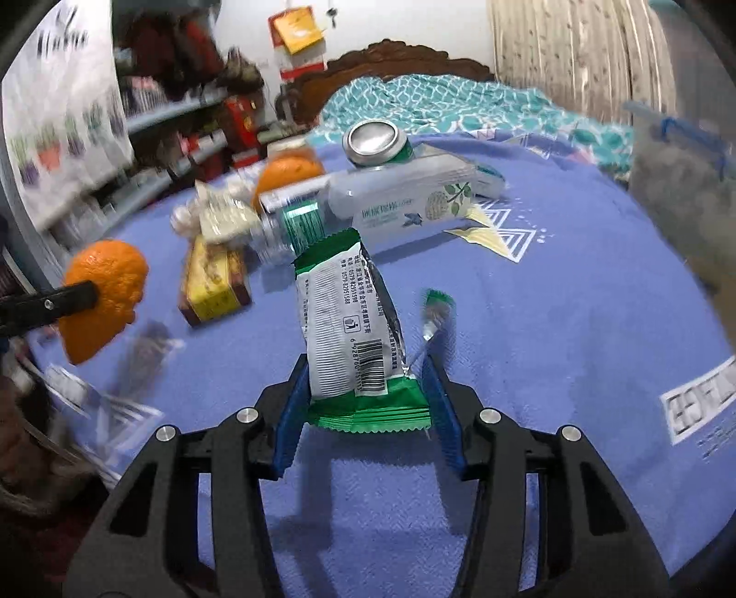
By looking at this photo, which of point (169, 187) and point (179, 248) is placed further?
point (169, 187)

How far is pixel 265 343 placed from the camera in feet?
0.609

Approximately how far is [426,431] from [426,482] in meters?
0.027

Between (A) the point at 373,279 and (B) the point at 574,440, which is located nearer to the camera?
(B) the point at 574,440

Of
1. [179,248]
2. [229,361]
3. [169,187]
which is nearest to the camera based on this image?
[229,361]

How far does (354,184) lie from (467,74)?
89.28 inches

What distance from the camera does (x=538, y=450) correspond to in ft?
0.204

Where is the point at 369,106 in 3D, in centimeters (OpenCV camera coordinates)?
(0.3, -119.8, 149.8)

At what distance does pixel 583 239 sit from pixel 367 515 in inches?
11.58

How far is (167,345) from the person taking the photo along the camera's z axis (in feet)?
0.637

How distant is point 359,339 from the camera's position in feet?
0.370

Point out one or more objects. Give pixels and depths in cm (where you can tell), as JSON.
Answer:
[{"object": "small green wrapper scrap", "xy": [436, 307]}, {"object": "can", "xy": [375, 141], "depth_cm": 24.6}, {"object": "plastic bottle", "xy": [390, 203], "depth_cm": 22.0}, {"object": "teal blanket", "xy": [459, 106]}, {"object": "yellow box", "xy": [214, 281], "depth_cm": 20.7}]

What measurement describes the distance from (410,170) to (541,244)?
5.44 inches

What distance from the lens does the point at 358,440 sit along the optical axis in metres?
0.127

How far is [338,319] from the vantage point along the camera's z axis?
0.116 meters

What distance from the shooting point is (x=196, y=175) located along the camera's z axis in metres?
1.396

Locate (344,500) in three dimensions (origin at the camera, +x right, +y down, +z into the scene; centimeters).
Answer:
(-1.1, 9.1, 10.4)

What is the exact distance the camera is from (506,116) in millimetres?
903
